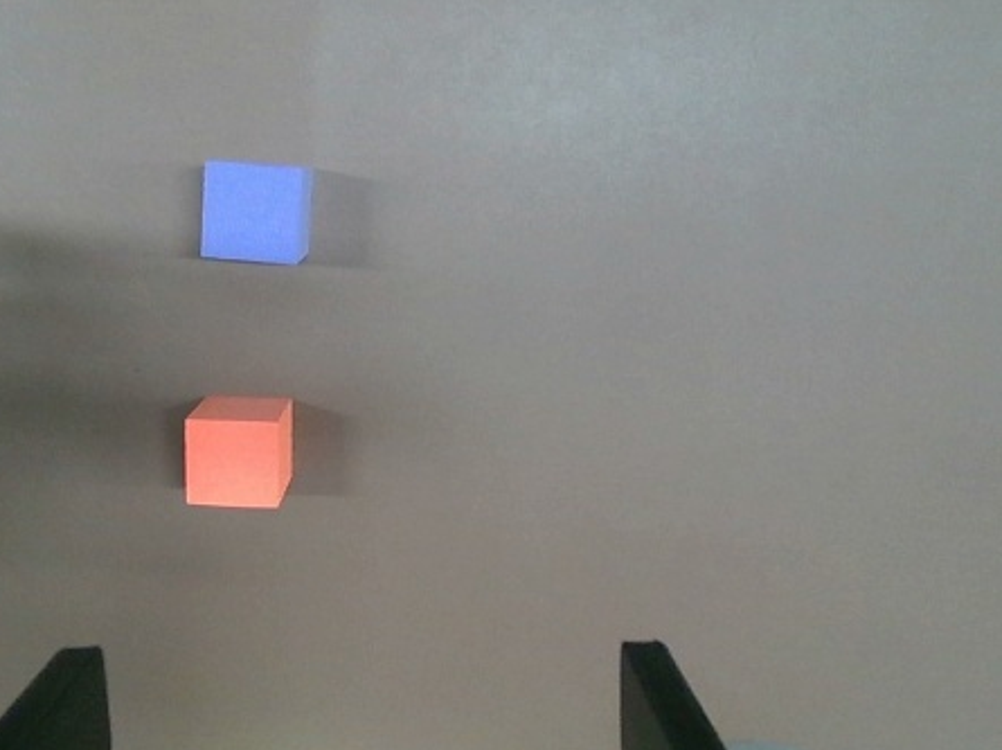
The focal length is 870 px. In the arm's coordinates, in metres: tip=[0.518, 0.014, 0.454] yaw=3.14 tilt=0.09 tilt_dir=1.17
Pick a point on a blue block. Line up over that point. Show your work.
Blue block: at (253, 203)
Where the gripper would land: (422, 298)
Offset right in the image ≈ -0.103 m
Offset up in the image ≈ 0.070 m
Image right, in the arm's axes = (cos(yaw), sin(yaw)) = (cos(3.14), sin(3.14)) = (-1.000, 0.002)
Image up, in the arm's axes = (-sin(yaw), cos(yaw)) = (-0.002, -1.000)
Move = offset right * image right + offset up * image up = -0.103 * (-1.000, 0.002) + 0.070 * (-0.002, -1.000) = (0.103, -0.070) m
Goal = tip + move = (0.518, 0.014) + (0.103, -0.070) = (0.621, -0.056) m
Length of the move = sqrt(0.103^2 + (-0.070)^2) = 0.125 m
Lined up already (within 0.02 m)? 0.125 >= 0.02, so no
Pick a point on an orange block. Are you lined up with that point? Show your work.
Orange block: at (239, 438)
Where the gripper would land: (422, 298)
Offset right in the image ≈ -0.120 m
Offset up in the image ≈ -0.083 m
Image right, in the arm's axes = (cos(yaw), sin(yaw)) = (cos(3.14), sin(3.14)) = (-1.000, 0.002)
Image up, in the arm's axes = (-sin(yaw), cos(yaw)) = (-0.002, -1.000)
Move = offset right * image right + offset up * image up = -0.120 * (-1.000, 0.002) + (-0.083) * (-0.002, -1.000) = (0.120, 0.083) m
Goal = tip + move = (0.518, 0.014) + (0.120, 0.083) = (0.638, 0.097) m
Length of the move = sqrt(0.120^2 + 0.083^2) = 0.146 m
Lined up (within 0.02 m)? 0.146 >= 0.02, so no
